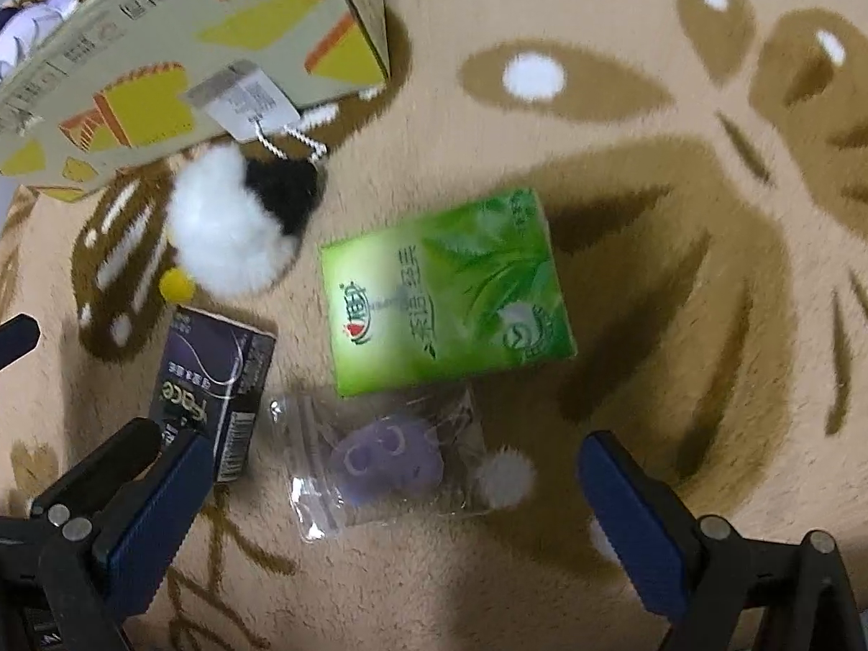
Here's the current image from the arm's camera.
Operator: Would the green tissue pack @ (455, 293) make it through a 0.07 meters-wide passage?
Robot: Yes.
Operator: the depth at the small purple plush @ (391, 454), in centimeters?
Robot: 14.5 centimeters.
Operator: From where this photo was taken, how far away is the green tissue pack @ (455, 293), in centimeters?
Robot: 12.6 centimeters.
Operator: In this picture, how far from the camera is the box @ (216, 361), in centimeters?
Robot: 15.8 centimeters.
